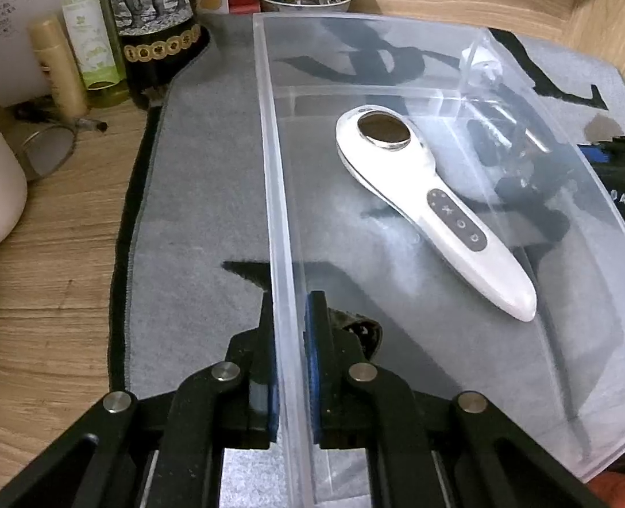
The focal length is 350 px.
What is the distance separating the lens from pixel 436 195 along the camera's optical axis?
18.1 centimetres

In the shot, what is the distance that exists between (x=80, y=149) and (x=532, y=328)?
0.344 m

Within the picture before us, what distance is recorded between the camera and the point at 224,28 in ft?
0.861

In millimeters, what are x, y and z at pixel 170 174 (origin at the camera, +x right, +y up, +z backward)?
(-90, 49, -207)

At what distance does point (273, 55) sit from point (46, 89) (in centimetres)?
22.9

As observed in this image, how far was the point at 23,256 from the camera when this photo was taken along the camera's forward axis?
7.07 inches

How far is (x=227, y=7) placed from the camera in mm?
258

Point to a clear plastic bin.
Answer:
(278, 187)

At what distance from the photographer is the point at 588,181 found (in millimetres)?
133

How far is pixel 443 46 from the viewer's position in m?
0.204

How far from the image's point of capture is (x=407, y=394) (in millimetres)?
72

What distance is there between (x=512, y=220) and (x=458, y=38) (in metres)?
0.131

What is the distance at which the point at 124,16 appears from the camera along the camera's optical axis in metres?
0.176

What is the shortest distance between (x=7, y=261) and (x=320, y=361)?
0.754 ft

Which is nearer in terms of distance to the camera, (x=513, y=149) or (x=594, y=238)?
(x=594, y=238)

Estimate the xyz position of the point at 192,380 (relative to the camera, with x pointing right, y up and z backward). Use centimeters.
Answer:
(-2.8, -3.0, -7.6)

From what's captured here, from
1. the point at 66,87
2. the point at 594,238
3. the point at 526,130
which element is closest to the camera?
the point at 594,238
